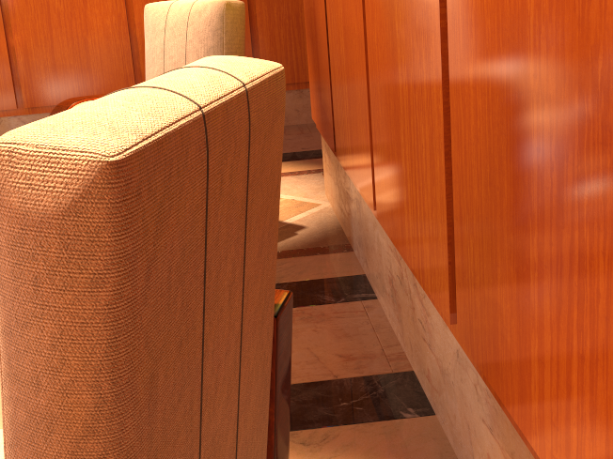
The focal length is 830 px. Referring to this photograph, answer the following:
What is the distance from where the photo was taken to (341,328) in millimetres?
2529

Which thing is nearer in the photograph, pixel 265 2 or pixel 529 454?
pixel 529 454

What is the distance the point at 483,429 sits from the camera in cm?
162

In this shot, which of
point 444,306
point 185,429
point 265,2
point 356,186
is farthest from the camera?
point 265,2

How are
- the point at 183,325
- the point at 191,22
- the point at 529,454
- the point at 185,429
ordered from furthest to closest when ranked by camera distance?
the point at 191,22, the point at 529,454, the point at 185,429, the point at 183,325

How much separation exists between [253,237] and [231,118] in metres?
0.20

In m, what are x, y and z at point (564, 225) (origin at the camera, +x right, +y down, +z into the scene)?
(0.31, -0.01, 1.01)

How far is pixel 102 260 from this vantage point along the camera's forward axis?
2.12ft

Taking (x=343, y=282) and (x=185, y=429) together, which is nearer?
(x=185, y=429)

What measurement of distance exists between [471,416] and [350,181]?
149cm

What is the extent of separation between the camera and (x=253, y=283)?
106 cm

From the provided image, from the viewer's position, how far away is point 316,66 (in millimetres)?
3449

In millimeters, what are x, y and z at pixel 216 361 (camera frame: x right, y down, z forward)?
(-101, 148, 943)

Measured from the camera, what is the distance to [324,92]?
128 inches

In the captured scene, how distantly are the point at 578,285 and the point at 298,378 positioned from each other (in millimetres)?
1348

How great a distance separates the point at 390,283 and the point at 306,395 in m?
0.47

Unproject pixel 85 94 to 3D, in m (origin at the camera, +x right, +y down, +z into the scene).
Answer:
(-1.48, -0.90, 5.48)

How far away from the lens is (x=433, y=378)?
201 cm

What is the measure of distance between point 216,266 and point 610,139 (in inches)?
16.9

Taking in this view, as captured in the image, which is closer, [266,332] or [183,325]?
[183,325]

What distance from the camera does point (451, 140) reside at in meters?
1.47

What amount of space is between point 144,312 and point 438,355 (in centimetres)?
132

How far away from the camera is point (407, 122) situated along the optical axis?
1813 mm
